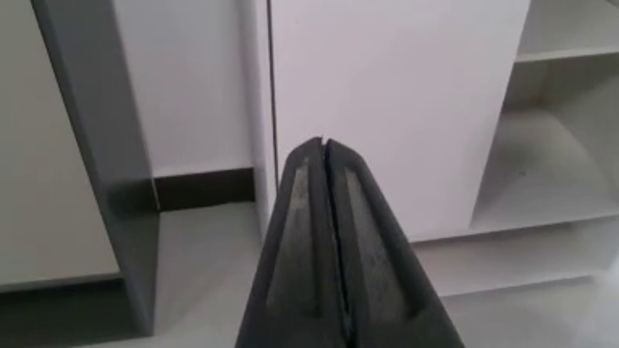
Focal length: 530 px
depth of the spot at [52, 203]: 53.3 centimetres
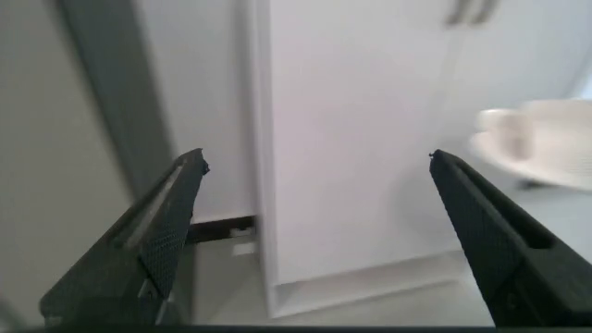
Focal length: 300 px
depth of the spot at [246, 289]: 74.0 centimetres
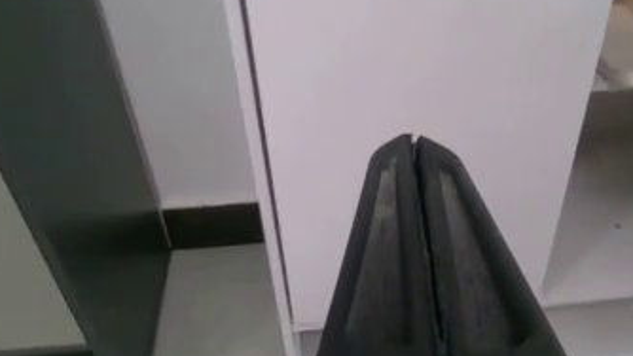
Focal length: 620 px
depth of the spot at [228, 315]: 78.5 centimetres
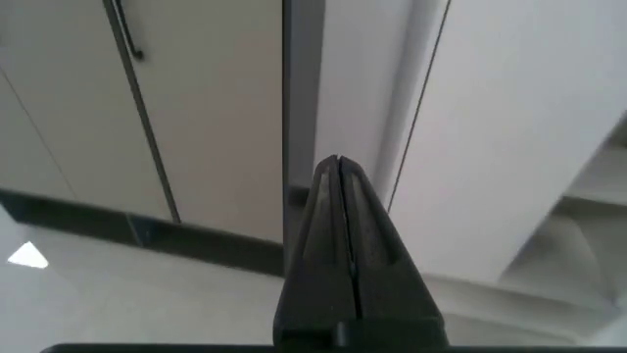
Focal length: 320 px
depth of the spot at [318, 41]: 60.3 centimetres
